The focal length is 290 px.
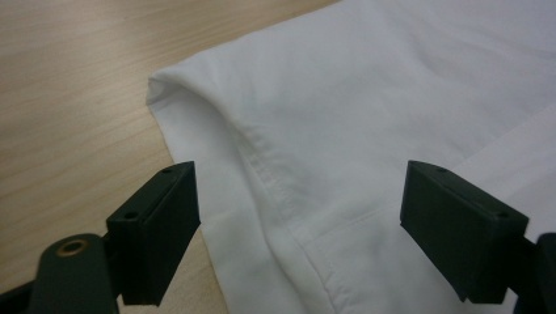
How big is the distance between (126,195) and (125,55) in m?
0.114

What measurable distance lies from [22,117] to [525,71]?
310 mm

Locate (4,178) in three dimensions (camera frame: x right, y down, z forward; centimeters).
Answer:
(-13.6, 1.1, 14.1)

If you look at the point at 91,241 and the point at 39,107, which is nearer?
the point at 91,241

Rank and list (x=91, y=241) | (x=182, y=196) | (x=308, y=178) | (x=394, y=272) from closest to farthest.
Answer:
(x=91, y=241) → (x=182, y=196) → (x=394, y=272) → (x=308, y=178)

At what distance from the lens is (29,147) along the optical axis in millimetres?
152

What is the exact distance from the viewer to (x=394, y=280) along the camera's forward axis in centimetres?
11.3

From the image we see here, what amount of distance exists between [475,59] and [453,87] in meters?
0.036

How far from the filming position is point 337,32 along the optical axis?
0.642 ft

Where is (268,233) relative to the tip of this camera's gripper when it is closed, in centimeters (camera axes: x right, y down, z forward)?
(-1.4, 2.6, 1.0)

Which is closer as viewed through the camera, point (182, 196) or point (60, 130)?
point (182, 196)

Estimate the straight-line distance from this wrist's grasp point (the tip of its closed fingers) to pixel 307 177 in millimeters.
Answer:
25

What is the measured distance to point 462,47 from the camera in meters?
0.196

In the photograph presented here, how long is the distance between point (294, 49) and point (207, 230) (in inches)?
4.88

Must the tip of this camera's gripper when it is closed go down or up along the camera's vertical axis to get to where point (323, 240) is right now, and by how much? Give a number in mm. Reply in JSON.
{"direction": "down", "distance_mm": 28}

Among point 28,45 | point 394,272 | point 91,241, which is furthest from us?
point 28,45

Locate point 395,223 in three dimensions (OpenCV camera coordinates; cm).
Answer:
(4.5, 2.5, 10.8)

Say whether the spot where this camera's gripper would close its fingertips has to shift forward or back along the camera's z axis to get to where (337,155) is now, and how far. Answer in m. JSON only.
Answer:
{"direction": "forward", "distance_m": 0.033}

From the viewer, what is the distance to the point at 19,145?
0.152m

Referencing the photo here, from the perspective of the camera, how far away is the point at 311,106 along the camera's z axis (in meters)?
0.161

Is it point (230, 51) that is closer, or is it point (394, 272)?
point (394, 272)

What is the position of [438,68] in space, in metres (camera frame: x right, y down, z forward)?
(0.104, -0.058, 0.183)

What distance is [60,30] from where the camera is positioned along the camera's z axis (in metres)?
0.215

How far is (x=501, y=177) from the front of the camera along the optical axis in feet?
0.453

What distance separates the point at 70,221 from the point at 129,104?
0.074 meters

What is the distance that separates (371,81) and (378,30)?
0.052 m

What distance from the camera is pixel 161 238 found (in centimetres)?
7.2
